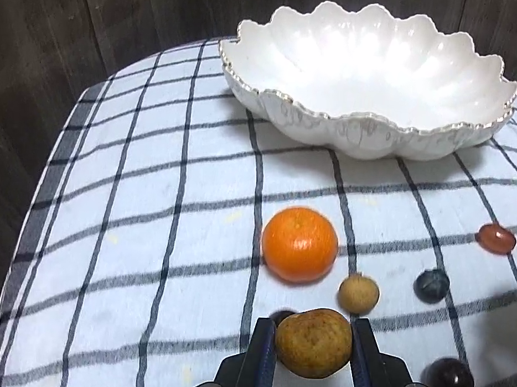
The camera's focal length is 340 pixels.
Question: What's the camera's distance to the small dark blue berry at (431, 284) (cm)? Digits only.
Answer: 19.4

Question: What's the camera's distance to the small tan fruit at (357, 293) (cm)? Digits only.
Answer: 18.5

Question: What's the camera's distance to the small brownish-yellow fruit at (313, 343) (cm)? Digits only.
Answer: 10.7

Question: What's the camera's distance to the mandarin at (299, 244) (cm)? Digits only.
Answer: 18.7

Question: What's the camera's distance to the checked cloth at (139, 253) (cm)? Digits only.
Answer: 21.5

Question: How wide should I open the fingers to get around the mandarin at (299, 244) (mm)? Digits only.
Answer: 45

